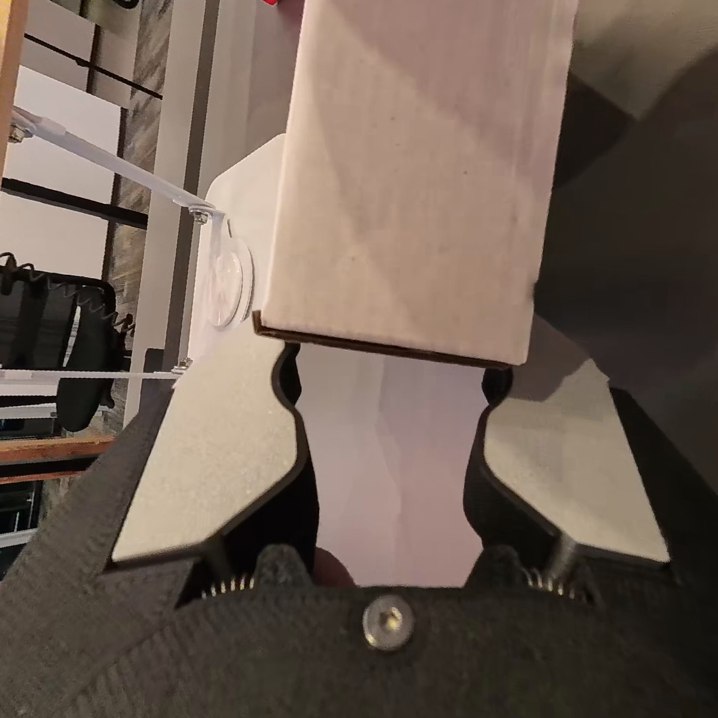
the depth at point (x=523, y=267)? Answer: Around 7.4cm.
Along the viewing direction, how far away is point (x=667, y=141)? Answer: Roughly 11.8cm.
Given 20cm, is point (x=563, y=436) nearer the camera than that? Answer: Yes.
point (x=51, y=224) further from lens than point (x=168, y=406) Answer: Yes.
